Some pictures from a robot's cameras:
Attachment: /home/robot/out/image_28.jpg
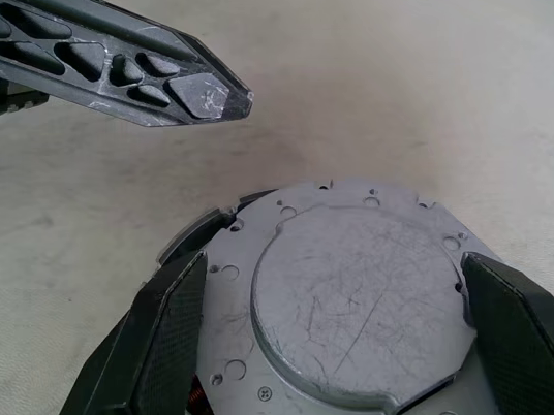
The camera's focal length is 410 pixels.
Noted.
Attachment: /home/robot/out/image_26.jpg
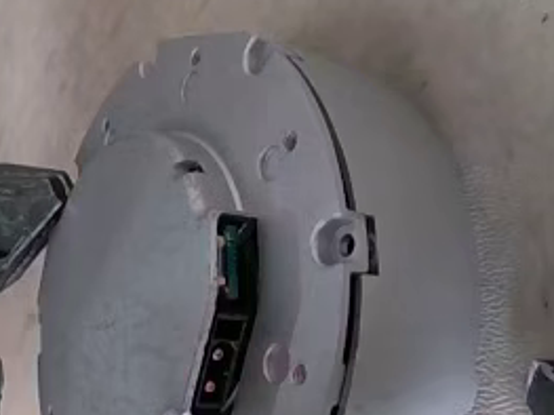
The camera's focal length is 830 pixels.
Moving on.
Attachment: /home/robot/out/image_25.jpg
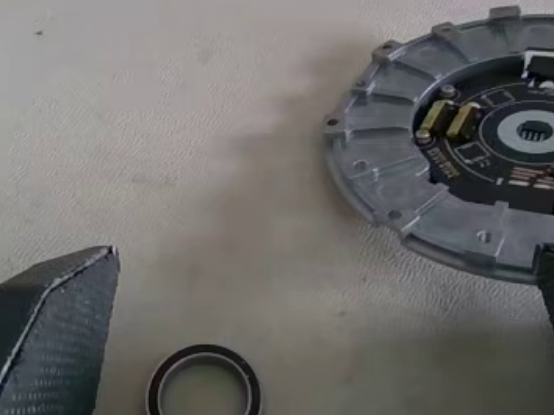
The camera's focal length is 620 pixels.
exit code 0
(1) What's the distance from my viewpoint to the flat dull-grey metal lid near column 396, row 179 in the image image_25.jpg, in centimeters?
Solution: Around 12.5 centimeters.
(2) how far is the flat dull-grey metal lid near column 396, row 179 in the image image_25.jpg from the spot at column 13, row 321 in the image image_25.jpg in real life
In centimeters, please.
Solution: My estimate is 8.0 centimeters.
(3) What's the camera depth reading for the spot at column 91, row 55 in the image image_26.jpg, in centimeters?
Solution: Roughly 23.7 centimeters from the viewpoint.
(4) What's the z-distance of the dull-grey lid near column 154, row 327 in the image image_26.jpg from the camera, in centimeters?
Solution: I'd say 11.7 centimeters.
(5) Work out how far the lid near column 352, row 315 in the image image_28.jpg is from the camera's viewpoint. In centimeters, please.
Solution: It's 9.0 centimeters away.
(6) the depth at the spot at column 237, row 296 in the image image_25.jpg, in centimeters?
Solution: Looks like 12.3 centimeters.
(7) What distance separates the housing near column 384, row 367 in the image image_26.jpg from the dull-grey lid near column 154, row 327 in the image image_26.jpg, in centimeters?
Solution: roughly 3.3 centimeters
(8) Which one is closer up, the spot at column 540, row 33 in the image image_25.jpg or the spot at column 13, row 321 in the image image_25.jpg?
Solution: The spot at column 13, row 321 in the image image_25.jpg is closest.
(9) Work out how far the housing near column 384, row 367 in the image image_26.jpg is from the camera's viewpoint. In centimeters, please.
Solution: Maybe 10.4 centimeters.
